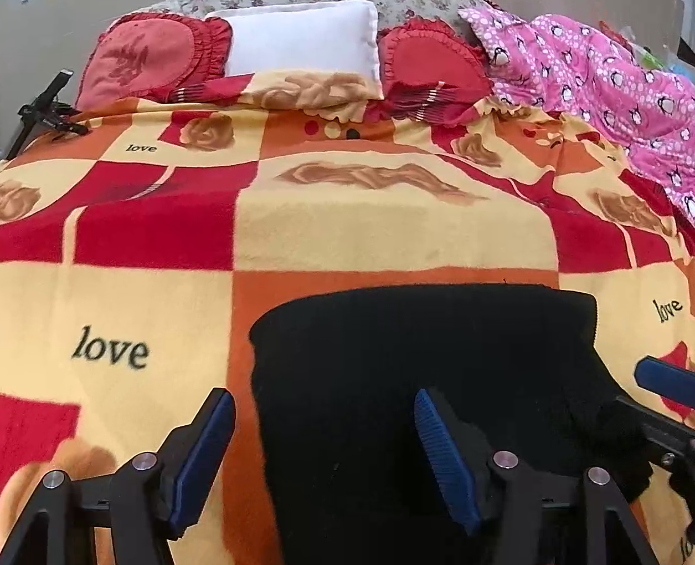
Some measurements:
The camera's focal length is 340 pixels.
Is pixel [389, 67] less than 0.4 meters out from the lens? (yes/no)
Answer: No
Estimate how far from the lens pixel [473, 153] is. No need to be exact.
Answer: Approx. 0.61 meters
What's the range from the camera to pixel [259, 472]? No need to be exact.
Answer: Approx. 0.13 meters
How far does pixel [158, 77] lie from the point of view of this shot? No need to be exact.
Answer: Approx. 0.54 meters
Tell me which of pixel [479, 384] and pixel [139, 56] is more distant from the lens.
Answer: Pixel [139, 56]
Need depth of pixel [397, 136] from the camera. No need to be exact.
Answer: Approx. 0.64 meters
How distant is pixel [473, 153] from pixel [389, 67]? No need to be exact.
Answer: Approx. 0.26 meters
